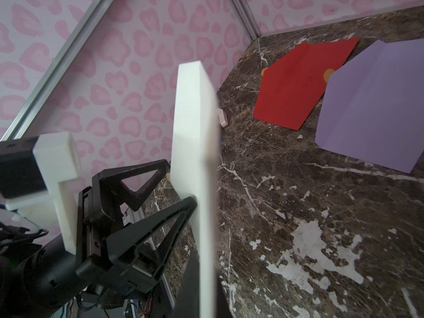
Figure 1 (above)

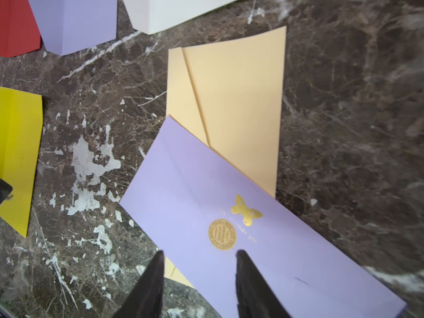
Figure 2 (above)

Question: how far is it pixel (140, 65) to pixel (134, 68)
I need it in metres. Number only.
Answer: 0.009

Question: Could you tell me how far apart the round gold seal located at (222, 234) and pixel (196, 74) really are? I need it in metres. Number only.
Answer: 0.143

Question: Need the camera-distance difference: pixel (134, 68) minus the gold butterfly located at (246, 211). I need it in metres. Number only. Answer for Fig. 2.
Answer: 0.046

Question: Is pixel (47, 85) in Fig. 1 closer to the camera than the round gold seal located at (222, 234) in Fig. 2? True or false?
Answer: false

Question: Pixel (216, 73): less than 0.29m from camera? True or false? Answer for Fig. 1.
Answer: false

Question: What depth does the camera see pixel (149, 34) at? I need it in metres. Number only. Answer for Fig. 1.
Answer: 0.520

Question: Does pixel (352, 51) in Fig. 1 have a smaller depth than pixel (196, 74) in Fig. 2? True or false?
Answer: false

